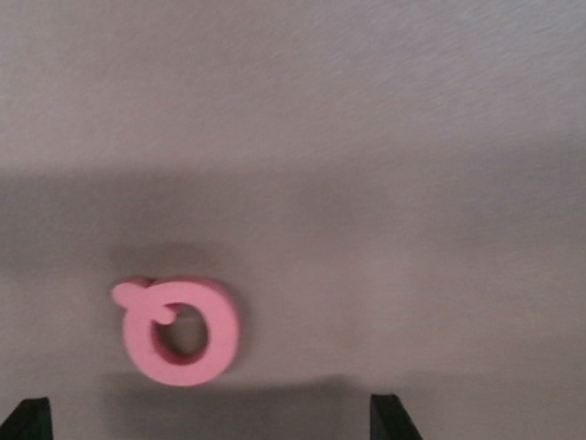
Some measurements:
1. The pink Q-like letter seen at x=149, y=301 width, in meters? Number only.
0.033
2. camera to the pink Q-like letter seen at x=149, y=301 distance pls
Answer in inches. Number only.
6.0
